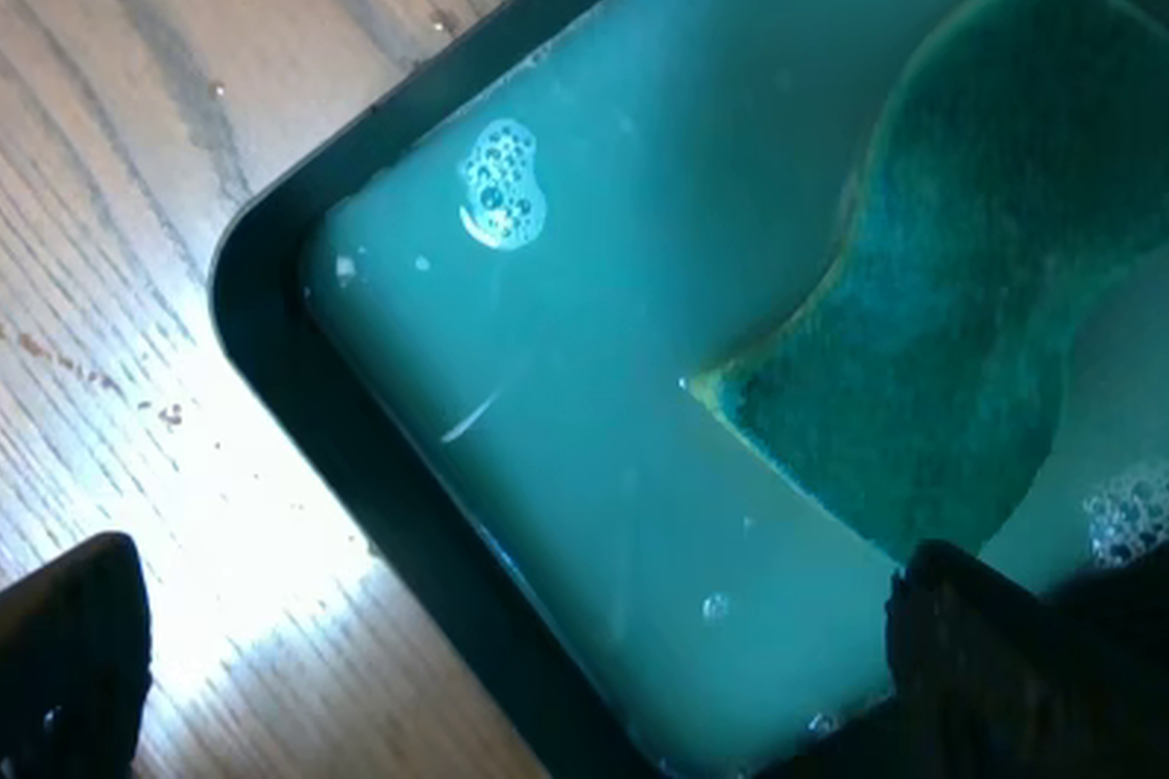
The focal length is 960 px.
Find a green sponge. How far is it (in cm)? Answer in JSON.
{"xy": [1062, 147], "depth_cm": 18.5}
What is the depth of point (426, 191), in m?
0.222
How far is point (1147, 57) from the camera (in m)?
0.178
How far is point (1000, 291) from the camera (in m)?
0.192
